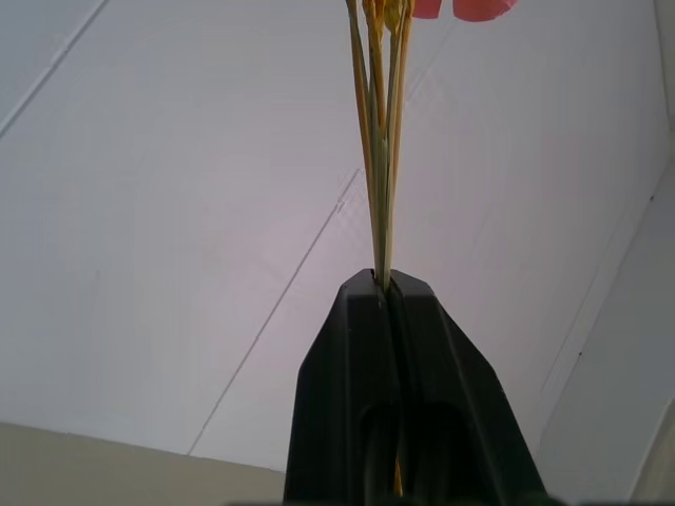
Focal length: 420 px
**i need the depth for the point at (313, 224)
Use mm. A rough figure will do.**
656 millimetres.

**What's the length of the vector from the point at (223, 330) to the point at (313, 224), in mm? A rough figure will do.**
212 millimetres.

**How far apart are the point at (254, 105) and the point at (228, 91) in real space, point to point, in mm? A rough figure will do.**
39 millimetres.

